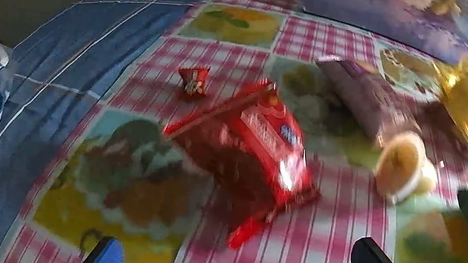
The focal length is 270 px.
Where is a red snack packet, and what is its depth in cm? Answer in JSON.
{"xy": [248, 140], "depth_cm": 13.9}
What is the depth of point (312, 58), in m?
0.274
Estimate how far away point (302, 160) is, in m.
0.147
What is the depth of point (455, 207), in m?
0.169
